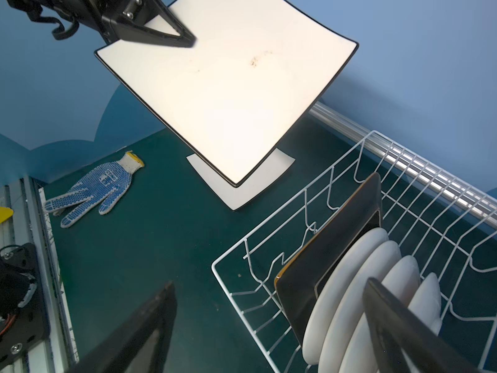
### Give the along-axis distance from the fingertip plane to the large cream square plate seen at (223, 97). Round it. Spell it out.
Nineteen centimetres

### Give the along-axis distance from the fingertip plane to the black square plate seen at (336, 245). Round it. Spell it out.
Twelve centimetres

### How far is the large cream square plate seen at (223, 97) laterally from where the fingertips are? Round it. Spell it out.
Four centimetres to the left

### Which way in the onboard image, up or down, gets the tool pointing at the large cream square plate seen at (223, 97)?
Up

